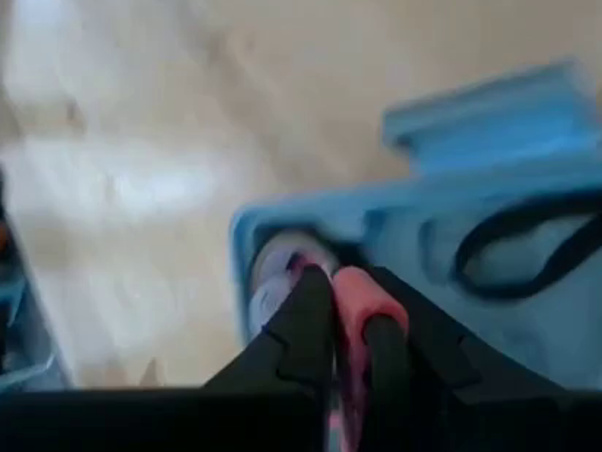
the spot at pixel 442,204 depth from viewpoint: 13.1 centimetres
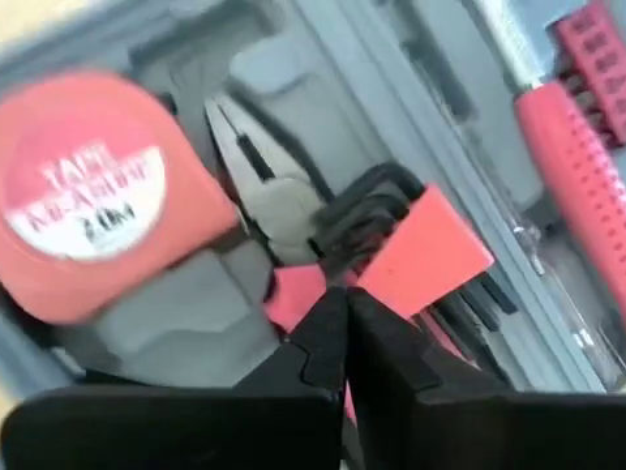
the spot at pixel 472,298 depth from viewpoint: 13.7 centimetres
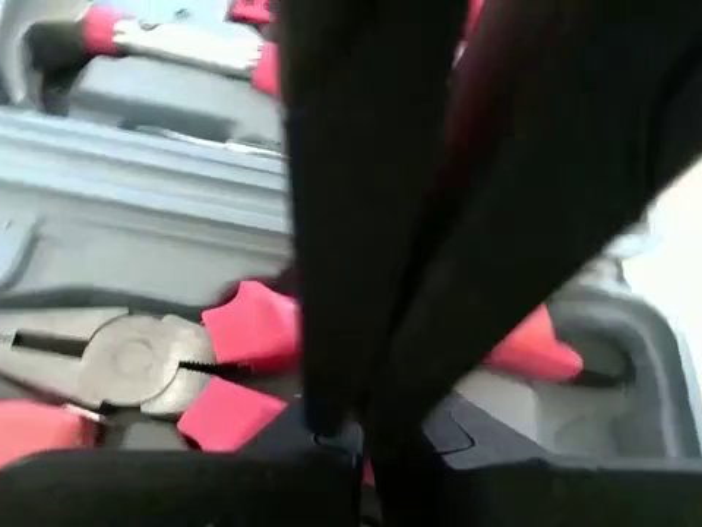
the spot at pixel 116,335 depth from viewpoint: 9.9 centimetres
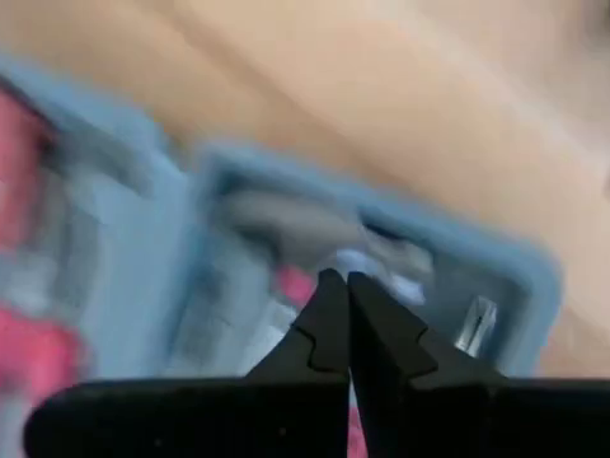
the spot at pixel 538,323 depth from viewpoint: 14.4 centimetres
